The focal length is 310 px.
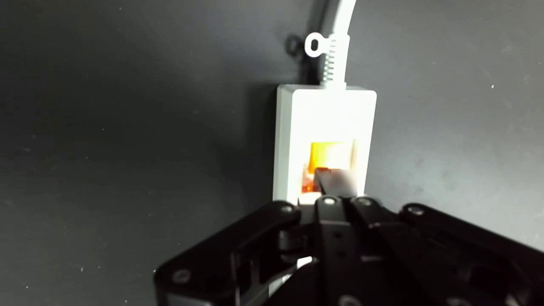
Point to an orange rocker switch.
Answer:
[325,155]

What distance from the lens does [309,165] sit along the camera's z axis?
18.1cm

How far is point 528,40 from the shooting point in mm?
228

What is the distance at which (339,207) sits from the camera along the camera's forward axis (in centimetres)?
12.5

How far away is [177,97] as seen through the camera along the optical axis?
0.19 metres

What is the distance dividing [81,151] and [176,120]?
0.192 feet

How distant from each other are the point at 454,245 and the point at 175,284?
0.09 metres

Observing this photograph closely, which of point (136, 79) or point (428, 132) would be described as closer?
point (136, 79)

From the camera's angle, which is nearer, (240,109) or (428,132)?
(240,109)

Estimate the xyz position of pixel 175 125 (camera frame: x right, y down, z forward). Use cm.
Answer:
(-6.1, -1.8, 19.3)

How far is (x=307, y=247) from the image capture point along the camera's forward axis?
12.5cm

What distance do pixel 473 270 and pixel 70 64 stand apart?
0.21 m

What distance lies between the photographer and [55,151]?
184mm

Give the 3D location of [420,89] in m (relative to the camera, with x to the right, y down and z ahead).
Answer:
(0.104, -0.046, 0.221)

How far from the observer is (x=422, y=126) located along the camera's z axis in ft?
0.76

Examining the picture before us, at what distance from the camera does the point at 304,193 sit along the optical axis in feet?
0.61

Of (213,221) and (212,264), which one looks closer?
(212,264)

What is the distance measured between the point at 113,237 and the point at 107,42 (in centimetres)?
12.3
